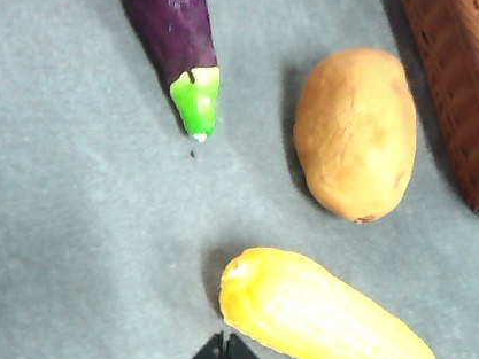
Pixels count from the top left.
### Reading the photo as a north-up map, which of the yellow corn cob or the potato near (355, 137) would you reach first when walking in from its southern edge?
The yellow corn cob.

### Suppose the potato and the yellow corn cob swapped positions. From the camera's view, which side of the potato would the yellow corn cob sit on, right or left?
Right.

### If the potato shifted slightly left in the frame, would the horizontal distance between the potato and the yellow corn cob shrink?
Yes.

### If the photo is cropped starting at the lower edge, would the eggplant be removed before the potato?
No.

